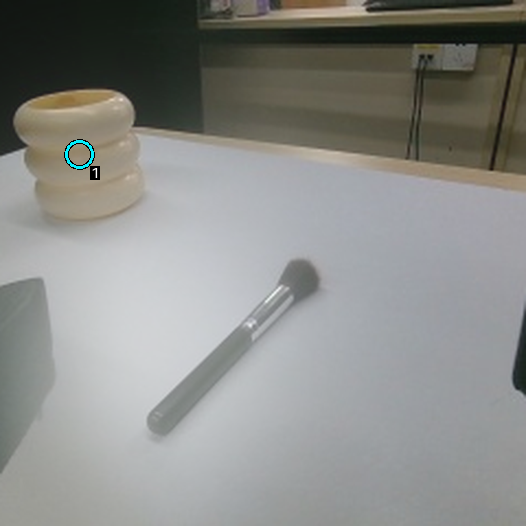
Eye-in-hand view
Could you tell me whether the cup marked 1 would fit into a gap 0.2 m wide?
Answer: yes
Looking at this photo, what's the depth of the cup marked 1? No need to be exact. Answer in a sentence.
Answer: The camera sees the cup marked 1 at a depth of 0.40 m.
